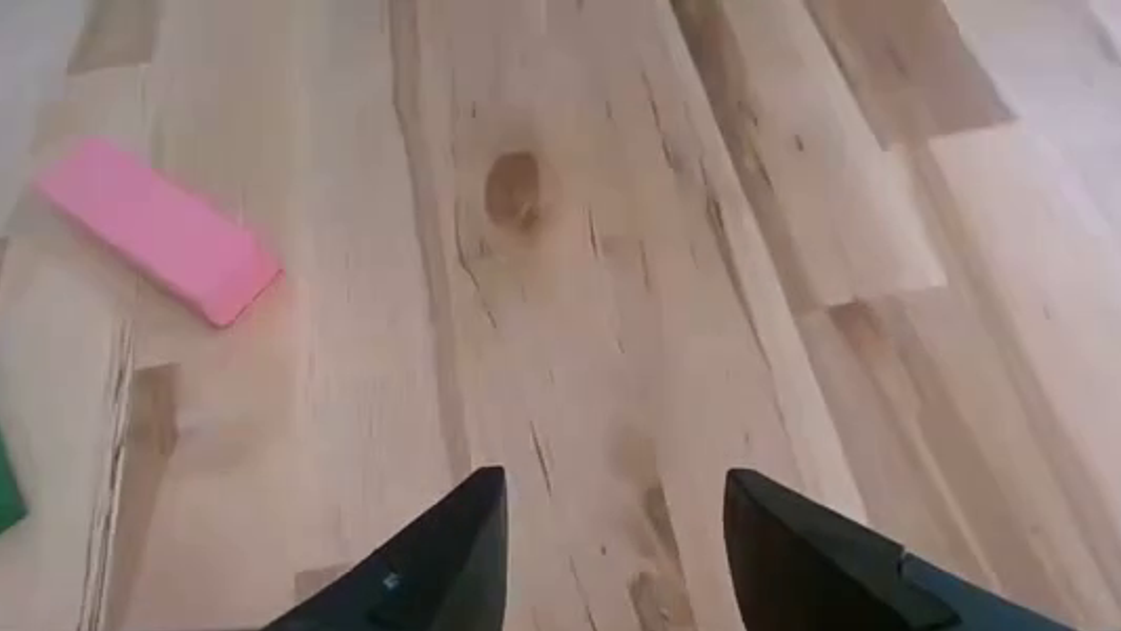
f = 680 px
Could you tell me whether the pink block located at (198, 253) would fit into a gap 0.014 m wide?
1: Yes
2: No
2

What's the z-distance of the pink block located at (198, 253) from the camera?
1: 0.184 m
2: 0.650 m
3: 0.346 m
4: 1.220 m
1

